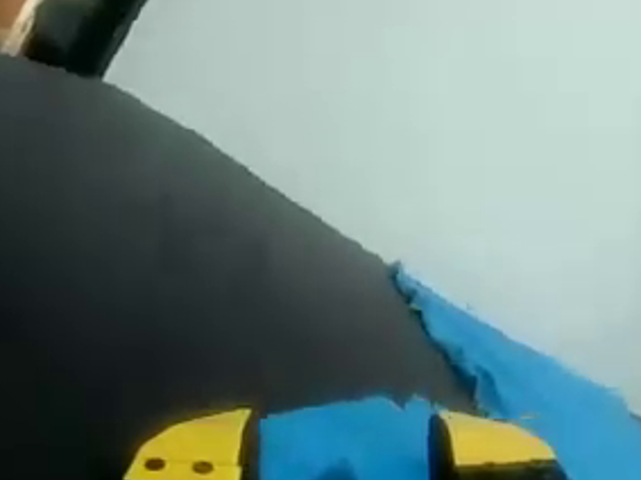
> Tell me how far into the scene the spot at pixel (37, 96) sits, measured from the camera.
Roughly 344 millimetres.
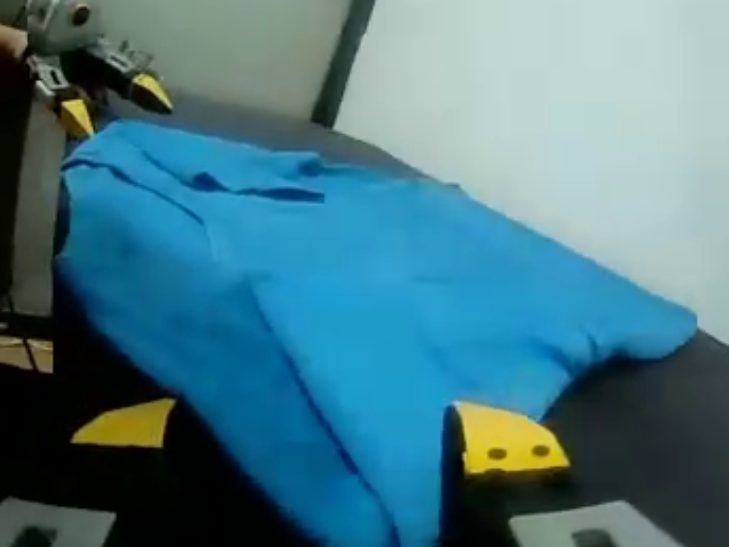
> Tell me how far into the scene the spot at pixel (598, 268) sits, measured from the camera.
Roughly 576 millimetres.
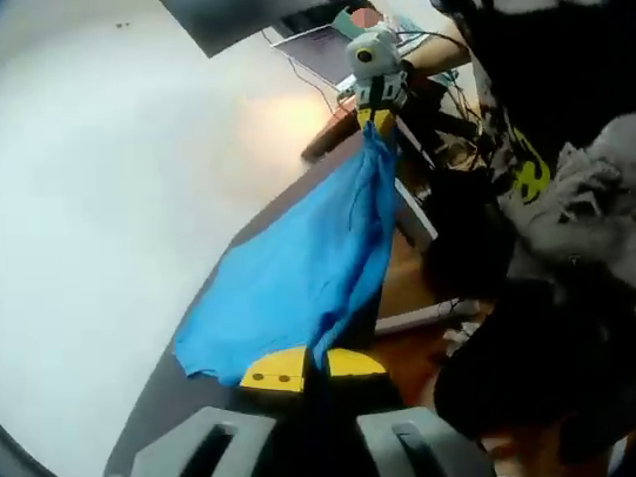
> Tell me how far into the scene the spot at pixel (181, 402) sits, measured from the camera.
Roughly 279 millimetres.
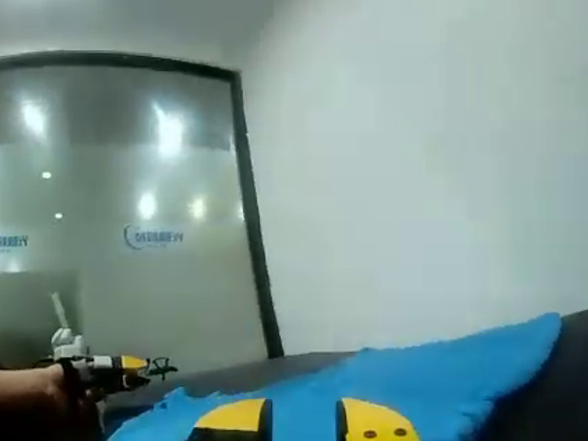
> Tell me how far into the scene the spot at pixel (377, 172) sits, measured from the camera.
Roughly 794 millimetres.
